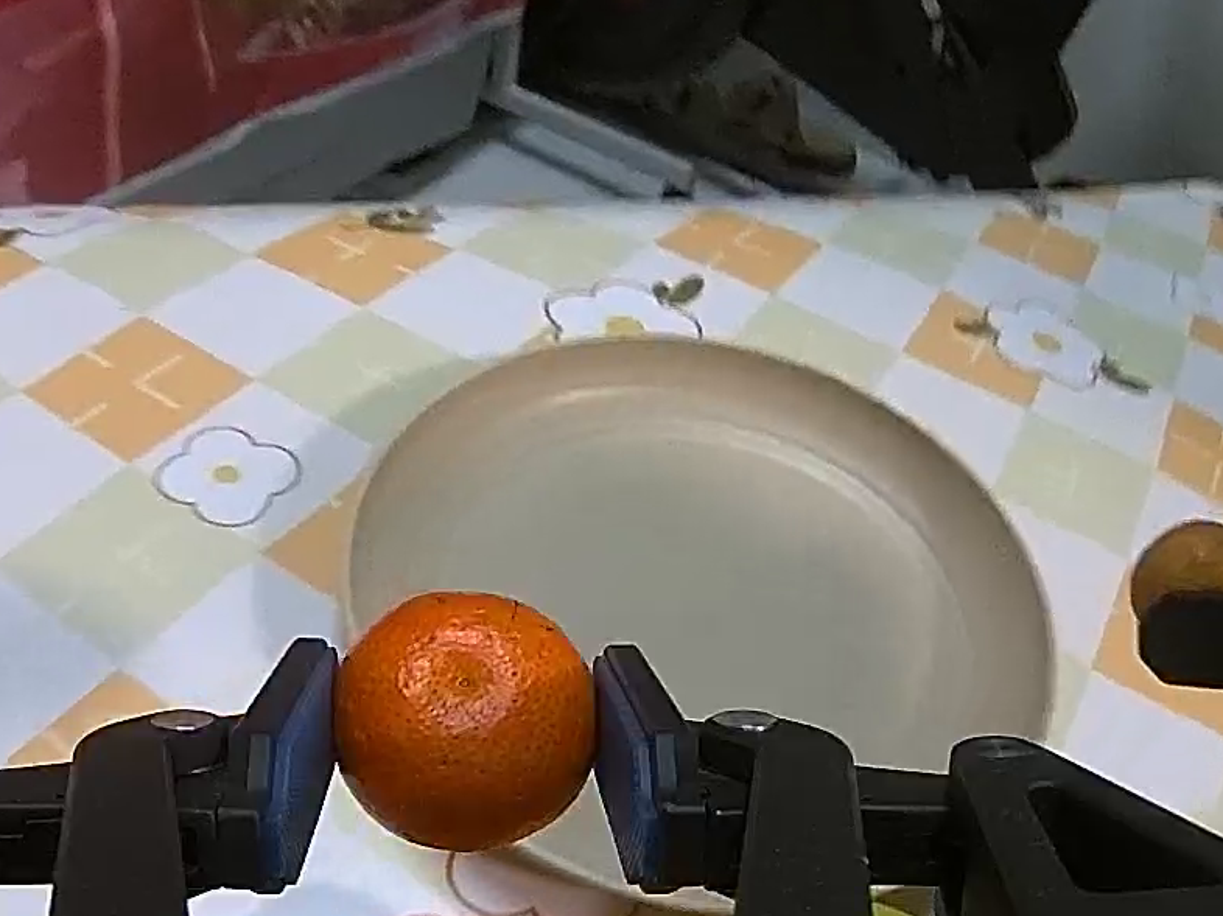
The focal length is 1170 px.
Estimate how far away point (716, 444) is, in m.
0.367
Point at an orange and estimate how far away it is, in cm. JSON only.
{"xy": [459, 702], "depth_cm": 13.6}
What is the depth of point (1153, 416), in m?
0.406
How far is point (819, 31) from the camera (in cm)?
127.1
